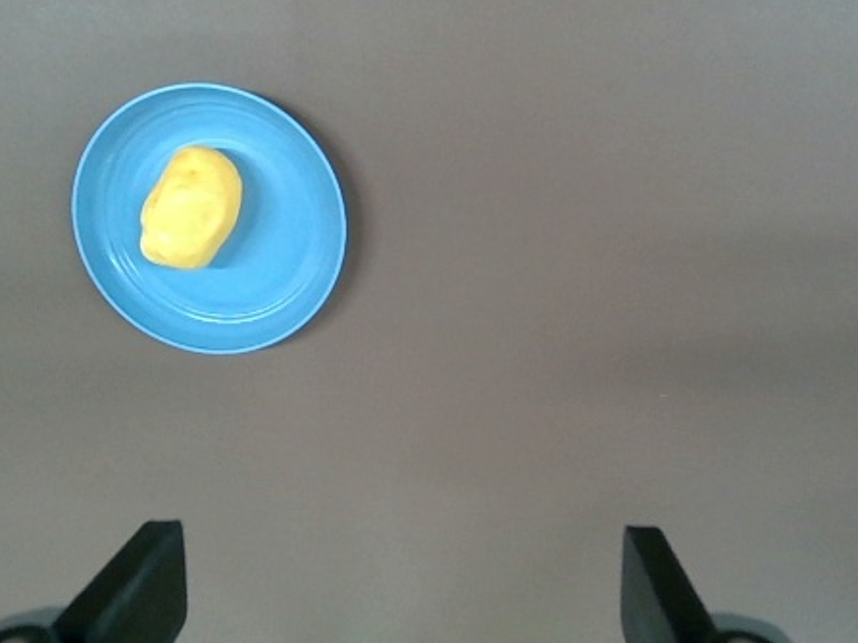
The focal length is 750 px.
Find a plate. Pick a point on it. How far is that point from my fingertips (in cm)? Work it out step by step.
Where the fingertips would meet: pixel (411, 541), depth ≈ 16.4 cm
Plate: pixel (274, 272), depth ≈ 55.7 cm
Ahead = object depth - fingertip depth = 55.7 - 16.4 = 39.3 cm
Right of the fingertips ≈ -12.9 cm
Down from the fingertips ≈ -5.8 cm
Straight-line distance = √(ahead² + right² + down²) = √(39.3² + (-12.9)² + (-5.8)²) = 41.8 cm
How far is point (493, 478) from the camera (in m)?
0.604
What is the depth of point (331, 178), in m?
0.524
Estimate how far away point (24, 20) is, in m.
0.523
